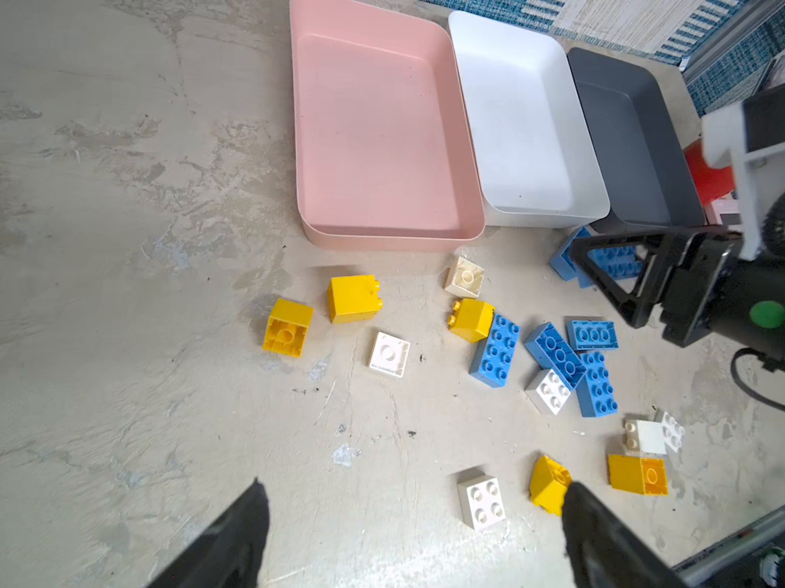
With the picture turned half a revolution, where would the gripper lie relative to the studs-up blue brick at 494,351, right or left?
right
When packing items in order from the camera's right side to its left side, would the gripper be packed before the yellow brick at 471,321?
no
